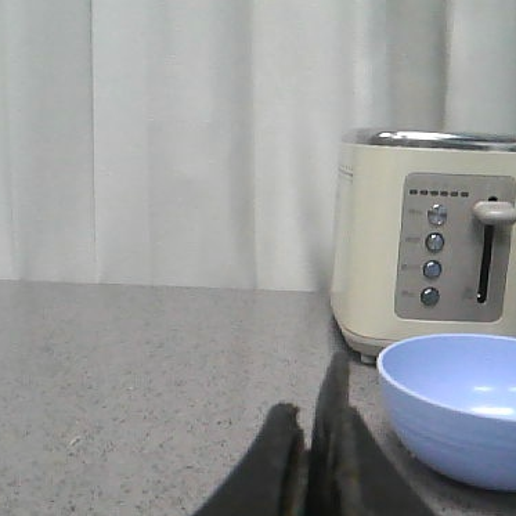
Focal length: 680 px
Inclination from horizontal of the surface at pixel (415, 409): 80 degrees
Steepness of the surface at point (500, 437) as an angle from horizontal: 81 degrees
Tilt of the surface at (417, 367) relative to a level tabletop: 66 degrees
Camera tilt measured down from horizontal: 11 degrees
